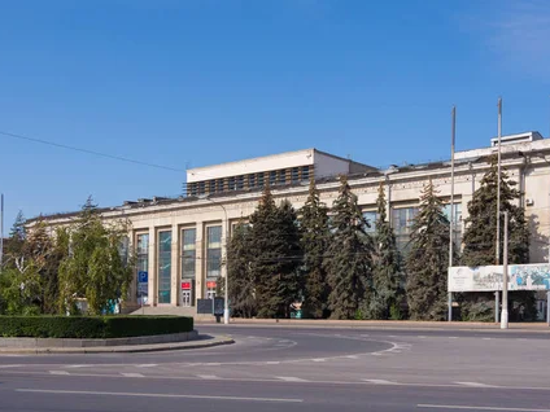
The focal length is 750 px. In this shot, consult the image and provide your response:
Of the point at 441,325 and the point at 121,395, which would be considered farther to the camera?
the point at 441,325

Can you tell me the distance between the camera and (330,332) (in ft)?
139

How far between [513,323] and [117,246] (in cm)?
3075

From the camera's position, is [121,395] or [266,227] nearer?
[121,395]

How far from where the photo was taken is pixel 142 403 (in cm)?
1169

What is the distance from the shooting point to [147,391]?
1330 centimetres

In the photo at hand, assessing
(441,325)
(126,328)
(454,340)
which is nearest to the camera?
(126,328)

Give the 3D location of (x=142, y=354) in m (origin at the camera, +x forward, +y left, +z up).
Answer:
(24.97, 4.42, -4.94)

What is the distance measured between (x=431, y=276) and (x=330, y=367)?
131 ft

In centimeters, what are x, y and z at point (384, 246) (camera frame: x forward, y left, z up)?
(6184, -904, -338)

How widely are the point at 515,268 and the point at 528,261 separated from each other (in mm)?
6016

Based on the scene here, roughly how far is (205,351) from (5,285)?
12.9m

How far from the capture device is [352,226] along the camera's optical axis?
62946 millimetres

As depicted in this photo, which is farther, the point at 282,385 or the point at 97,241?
the point at 97,241

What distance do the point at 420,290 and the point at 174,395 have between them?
47.4 meters

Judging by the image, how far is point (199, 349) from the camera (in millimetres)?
27713

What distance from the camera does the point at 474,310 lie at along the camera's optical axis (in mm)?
54605

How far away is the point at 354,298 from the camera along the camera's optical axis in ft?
203

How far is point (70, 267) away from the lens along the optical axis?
3281cm

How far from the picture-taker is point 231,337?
112 feet

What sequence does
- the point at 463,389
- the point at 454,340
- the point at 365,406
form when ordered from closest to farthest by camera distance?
the point at 365,406 → the point at 463,389 → the point at 454,340

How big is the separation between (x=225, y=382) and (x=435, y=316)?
145 ft

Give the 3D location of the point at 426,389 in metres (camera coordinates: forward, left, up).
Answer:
(13.84, -2.79, -3.39)
